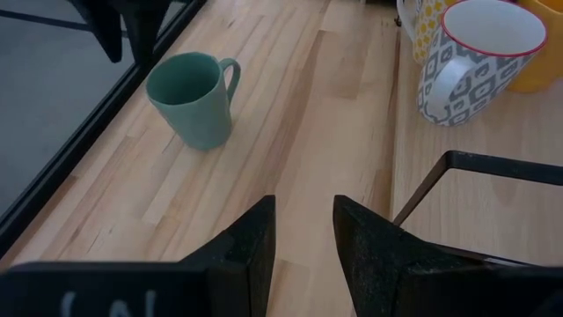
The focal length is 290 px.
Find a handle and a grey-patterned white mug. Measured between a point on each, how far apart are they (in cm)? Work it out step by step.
Handle: pixel (458, 66), depth ≈ 24.0 cm
Grey-patterned white mug: pixel (489, 38), depth ≈ 25.4 cm
Offset across the image ≈ 4.8 cm
Depth offset = 25.4 - 24.0 = 1.4 cm
Distance = sqrt(offset across the image^2 + depth offset^2) = sqrt(4.8^2 + 1.4^2) = 5.0 cm
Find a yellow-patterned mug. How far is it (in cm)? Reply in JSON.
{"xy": [420, 22], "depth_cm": 34.4}
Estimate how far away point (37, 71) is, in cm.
169.8
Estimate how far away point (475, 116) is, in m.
0.329
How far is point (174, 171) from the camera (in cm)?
36.9
